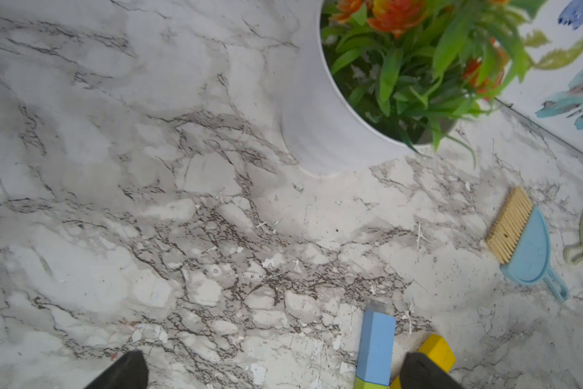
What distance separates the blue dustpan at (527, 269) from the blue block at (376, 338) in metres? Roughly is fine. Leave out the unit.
0.27
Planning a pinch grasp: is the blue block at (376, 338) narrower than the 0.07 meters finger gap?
yes
